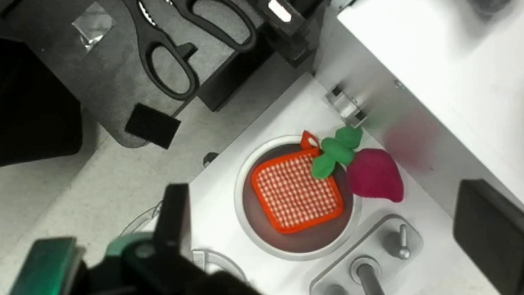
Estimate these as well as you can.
Seen from the camera, the round basin lies at a depth of 63 cm.
From the lens, the magenta plush is about 59 cm away.
The estimated width of the magenta plush is 7 cm.
